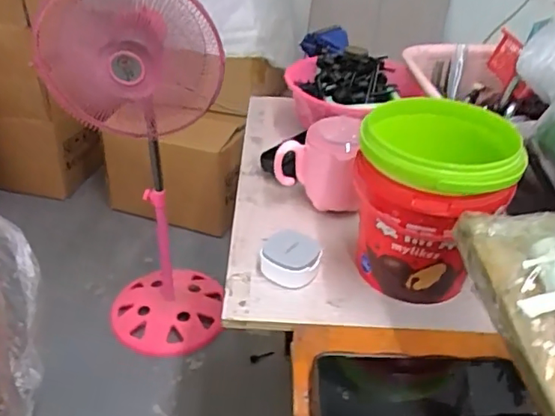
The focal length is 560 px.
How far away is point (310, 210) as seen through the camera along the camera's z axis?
2.087 feet

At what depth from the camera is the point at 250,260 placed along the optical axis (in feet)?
1.873

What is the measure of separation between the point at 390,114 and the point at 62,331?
116.3cm

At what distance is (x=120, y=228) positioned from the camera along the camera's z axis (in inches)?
68.94

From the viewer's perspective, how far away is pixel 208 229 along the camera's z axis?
1757 mm

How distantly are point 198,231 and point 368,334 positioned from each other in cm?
133.5

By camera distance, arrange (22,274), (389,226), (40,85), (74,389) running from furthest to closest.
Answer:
(40,85)
(74,389)
(22,274)
(389,226)

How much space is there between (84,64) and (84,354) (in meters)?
0.715

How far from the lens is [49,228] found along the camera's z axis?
1.779m

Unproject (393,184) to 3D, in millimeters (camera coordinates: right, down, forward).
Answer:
(94, -19, 457)

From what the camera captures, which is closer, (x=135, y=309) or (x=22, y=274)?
(x=22, y=274)

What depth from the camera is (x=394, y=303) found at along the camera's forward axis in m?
0.523

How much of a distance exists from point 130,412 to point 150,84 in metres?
0.737

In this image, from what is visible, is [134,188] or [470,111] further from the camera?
[134,188]

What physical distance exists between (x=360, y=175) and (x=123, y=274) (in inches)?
46.78

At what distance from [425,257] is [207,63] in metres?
0.737

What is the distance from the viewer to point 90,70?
3.345 ft

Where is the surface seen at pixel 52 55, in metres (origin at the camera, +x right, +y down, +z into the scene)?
(-0.415, -0.282, 1.021)

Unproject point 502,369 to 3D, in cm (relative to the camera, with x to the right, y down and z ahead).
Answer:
(24.2, 17.4, 60.5)

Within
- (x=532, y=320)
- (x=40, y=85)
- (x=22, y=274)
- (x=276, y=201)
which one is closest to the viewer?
(x=532, y=320)

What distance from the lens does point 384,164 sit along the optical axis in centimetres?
45.1

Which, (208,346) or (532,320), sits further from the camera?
(208,346)

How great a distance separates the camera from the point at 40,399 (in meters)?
1.301
